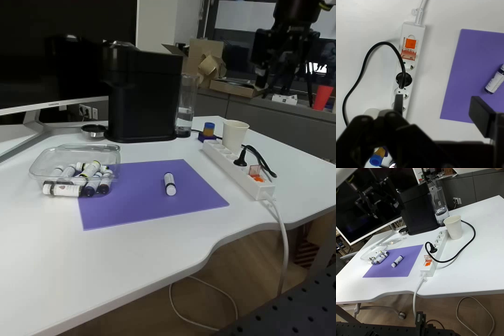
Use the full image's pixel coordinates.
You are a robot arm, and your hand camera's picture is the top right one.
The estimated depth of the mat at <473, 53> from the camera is 42 centimeters.
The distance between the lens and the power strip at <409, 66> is 41 centimeters.
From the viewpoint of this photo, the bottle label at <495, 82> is 43 centimeters away.
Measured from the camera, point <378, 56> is 43 centimeters away.
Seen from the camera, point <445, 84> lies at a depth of 46 centimeters.
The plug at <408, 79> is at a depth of 42 centimeters.
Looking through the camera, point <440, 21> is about 39 centimeters away.
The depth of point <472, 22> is 39 centimeters.
